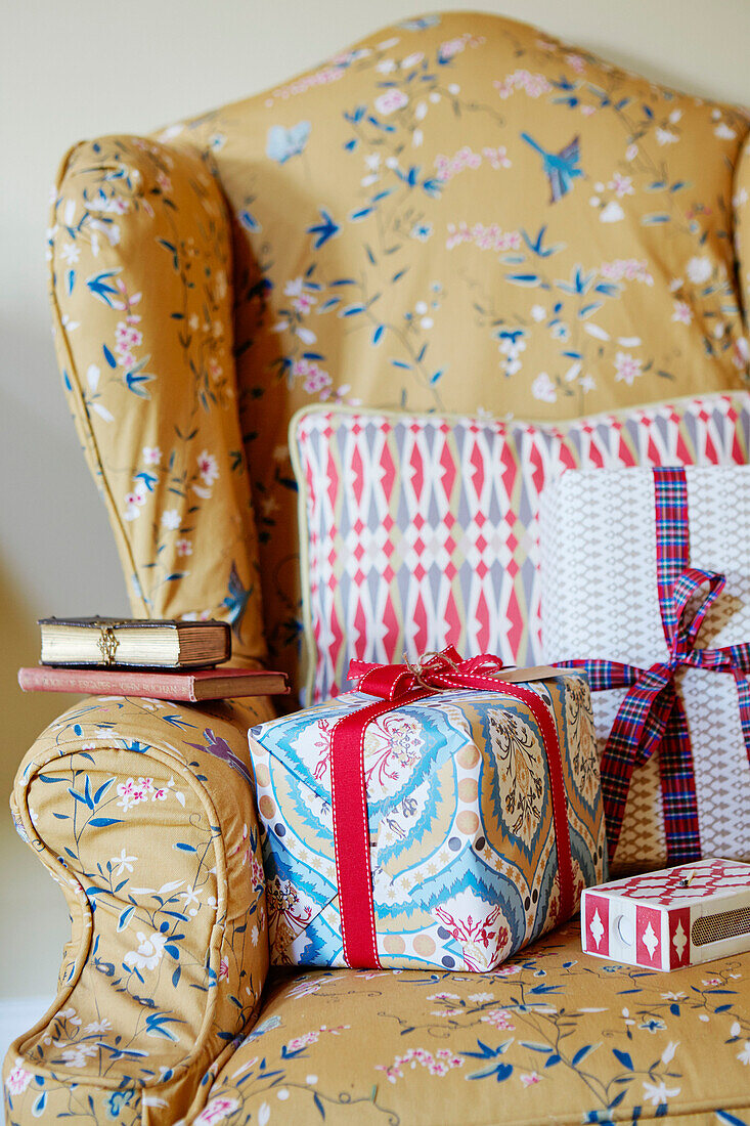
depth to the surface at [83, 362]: 46.9 inches
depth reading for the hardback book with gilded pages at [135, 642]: 38.5 inches
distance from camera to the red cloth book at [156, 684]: 37.6 inches
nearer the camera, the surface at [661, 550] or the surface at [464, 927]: The surface at [464, 927]
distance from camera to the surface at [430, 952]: 34.2 inches
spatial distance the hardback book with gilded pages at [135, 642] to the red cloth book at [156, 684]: 1.6 inches
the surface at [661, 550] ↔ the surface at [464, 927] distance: 14.7 inches
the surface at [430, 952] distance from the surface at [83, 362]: 23.7 inches
